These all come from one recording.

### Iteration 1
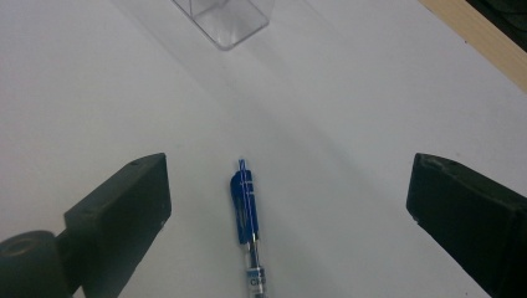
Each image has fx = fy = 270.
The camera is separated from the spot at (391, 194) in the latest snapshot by 219 mm.

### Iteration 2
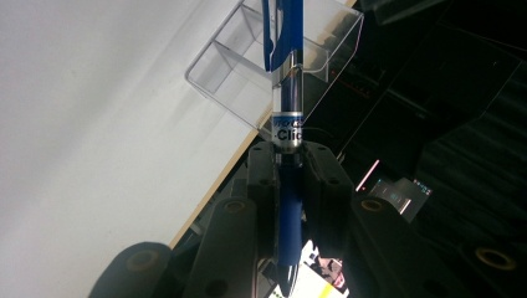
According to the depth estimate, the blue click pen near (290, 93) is 86 mm from the camera.

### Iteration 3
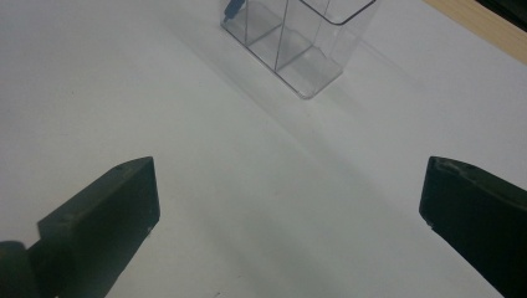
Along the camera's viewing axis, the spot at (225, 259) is 191 mm out.
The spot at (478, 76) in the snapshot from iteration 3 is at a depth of 283 mm.
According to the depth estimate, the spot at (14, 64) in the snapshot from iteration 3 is 240 mm from the camera.
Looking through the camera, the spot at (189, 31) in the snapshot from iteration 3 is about 274 mm away.
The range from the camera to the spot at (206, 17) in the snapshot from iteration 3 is 283 mm.
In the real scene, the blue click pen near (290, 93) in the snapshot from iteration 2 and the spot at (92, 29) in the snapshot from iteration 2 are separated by 140 mm, point to point.
